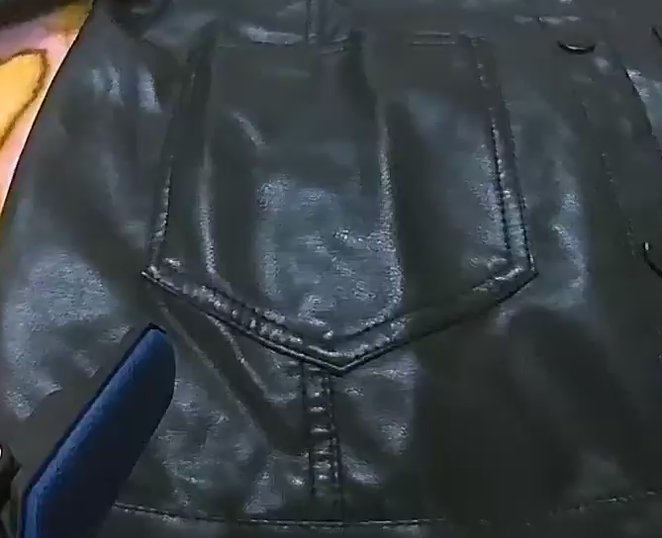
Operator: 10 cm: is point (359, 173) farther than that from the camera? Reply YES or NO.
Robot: YES.
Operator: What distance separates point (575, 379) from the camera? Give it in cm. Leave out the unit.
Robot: 17.2
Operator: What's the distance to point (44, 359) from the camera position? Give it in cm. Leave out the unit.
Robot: 17.1
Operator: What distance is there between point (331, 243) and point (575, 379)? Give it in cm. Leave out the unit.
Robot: 8.7
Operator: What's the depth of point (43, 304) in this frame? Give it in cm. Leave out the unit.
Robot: 17.9
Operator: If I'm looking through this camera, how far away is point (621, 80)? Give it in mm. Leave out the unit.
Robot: 228
